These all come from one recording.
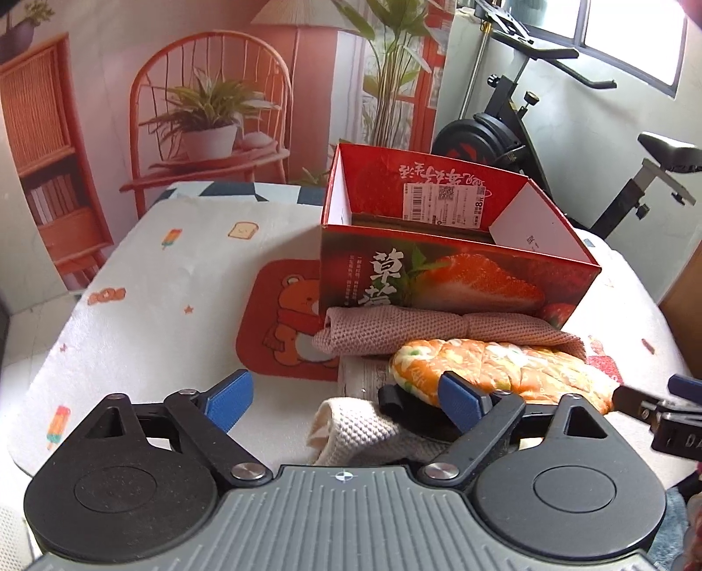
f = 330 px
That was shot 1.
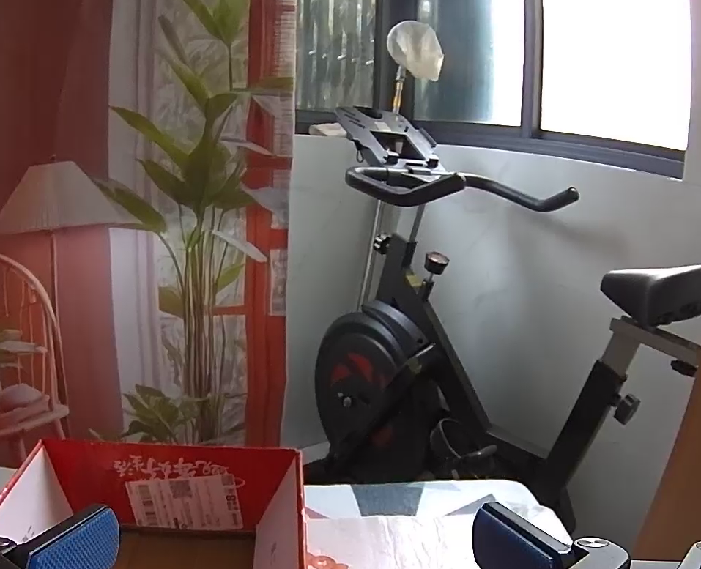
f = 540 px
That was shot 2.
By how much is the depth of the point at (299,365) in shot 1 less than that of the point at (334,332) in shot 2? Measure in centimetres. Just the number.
118.6

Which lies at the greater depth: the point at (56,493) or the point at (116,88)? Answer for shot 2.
point at (116,88)

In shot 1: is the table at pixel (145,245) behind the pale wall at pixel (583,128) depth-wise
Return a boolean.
false

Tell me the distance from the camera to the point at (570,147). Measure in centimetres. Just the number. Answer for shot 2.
131.6

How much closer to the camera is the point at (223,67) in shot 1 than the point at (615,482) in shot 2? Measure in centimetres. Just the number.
52.0

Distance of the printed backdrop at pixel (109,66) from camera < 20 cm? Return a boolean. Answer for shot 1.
false

